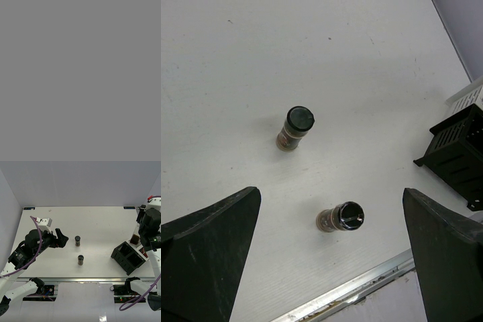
### Left/right offset of the black open-topped box at (x=482, y=162) with respect to the end effector? (in metres) Answer in JSON. Count right as positive.
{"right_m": 0.262}

### What forward advance puts the fingertips level with the black open-topped box at (x=482, y=162)? (in metres) Answer in JSON.
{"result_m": 0.222}

